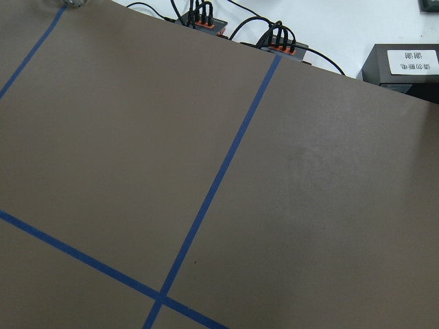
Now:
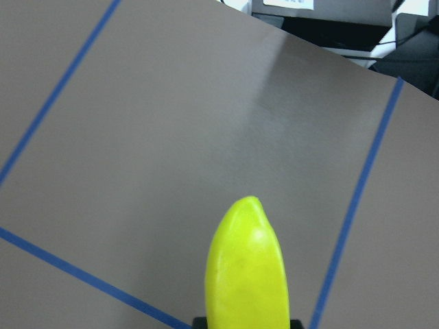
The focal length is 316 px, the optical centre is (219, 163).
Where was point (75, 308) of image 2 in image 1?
out of view
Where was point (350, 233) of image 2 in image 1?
out of view
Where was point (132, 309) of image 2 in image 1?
out of view
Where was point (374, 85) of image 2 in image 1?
out of view
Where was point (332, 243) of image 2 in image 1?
out of view
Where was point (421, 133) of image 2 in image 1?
out of view
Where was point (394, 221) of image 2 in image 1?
out of view
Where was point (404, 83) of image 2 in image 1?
out of view
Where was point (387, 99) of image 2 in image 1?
out of view
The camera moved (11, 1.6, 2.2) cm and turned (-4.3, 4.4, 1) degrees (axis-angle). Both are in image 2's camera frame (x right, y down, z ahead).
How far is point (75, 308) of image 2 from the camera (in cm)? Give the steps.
In image 1: out of view, so can't triangulate
Depth by eye ~ 36.8 cm
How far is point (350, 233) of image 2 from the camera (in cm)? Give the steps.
In image 1: out of view, so can't triangulate
Depth by eye ~ 38.7 cm
